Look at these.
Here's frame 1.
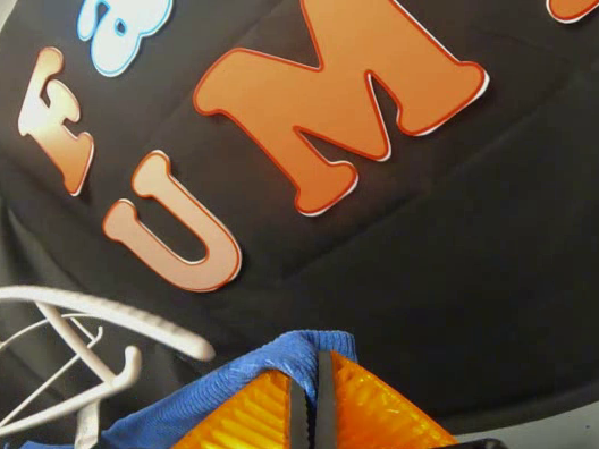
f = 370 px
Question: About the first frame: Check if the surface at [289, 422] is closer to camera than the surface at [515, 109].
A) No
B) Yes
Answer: B)

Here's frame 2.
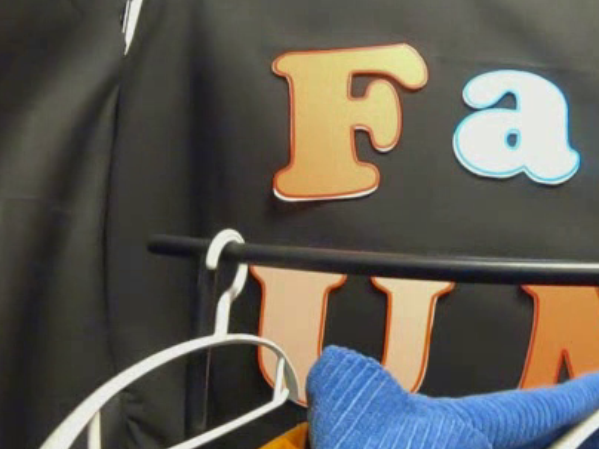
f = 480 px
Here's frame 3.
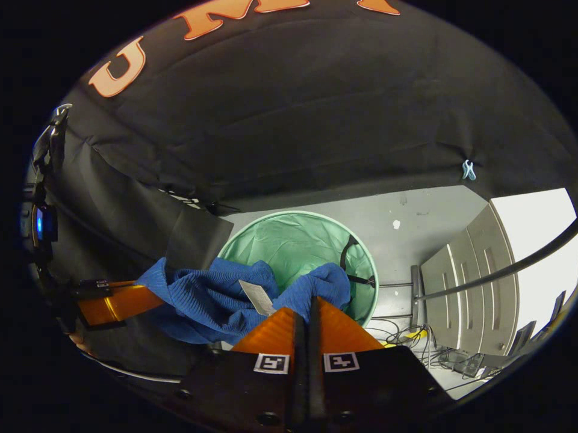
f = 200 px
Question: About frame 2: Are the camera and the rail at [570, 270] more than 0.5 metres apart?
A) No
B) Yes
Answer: A)

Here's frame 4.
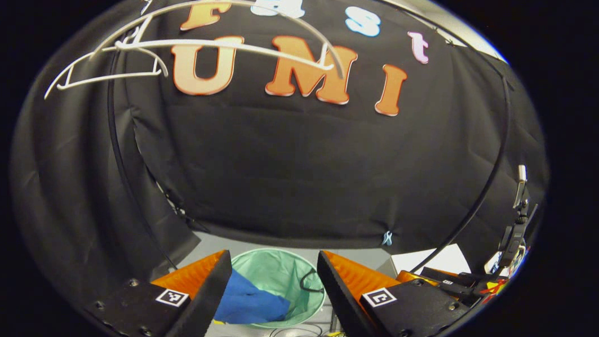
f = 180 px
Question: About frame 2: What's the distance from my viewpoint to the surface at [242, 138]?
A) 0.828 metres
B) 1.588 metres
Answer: A)

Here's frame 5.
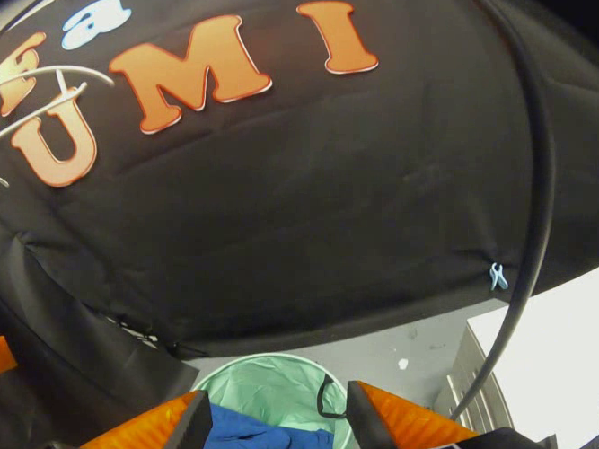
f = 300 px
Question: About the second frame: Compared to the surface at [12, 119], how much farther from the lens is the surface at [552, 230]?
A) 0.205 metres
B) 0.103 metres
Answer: B)

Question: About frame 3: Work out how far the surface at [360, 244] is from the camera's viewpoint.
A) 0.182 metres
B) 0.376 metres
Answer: B)

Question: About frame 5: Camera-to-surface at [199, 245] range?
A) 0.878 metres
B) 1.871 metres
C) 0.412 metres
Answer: A)

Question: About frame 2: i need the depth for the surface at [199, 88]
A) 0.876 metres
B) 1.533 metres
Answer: A)

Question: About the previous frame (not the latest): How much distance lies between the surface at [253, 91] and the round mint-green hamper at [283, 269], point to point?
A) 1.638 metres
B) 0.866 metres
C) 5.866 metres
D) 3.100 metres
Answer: B)

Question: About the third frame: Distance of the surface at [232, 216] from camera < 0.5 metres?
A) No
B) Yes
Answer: A)

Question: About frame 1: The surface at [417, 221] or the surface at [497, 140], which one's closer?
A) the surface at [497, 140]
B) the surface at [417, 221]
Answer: A)

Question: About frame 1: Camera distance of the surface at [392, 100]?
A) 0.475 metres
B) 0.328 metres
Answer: A)

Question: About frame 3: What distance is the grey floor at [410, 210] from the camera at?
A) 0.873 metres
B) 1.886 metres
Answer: A)

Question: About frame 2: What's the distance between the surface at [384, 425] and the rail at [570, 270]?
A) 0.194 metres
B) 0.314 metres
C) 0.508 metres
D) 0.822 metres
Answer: A)

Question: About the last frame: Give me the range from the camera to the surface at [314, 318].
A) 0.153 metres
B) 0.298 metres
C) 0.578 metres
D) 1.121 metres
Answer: D)

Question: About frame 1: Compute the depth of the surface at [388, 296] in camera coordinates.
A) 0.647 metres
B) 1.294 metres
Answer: A)

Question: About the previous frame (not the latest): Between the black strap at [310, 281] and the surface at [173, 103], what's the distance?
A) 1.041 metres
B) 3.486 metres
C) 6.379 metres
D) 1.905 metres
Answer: A)

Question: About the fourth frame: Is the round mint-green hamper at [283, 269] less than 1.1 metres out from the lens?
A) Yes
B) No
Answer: A)

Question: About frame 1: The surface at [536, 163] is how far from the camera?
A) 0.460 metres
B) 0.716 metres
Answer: A)

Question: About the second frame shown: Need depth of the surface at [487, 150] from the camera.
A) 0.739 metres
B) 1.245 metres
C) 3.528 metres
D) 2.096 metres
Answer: A)

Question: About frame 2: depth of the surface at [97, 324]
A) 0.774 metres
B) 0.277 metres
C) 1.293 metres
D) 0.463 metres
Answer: A)

